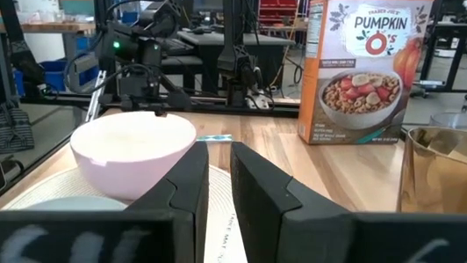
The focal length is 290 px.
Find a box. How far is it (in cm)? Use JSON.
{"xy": [368, 19], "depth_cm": 53.2}
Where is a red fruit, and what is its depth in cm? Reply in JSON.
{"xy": [366, 88], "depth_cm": 57.8}
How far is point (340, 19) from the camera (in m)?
0.541
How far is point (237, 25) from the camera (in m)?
0.707
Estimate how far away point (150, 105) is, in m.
0.571
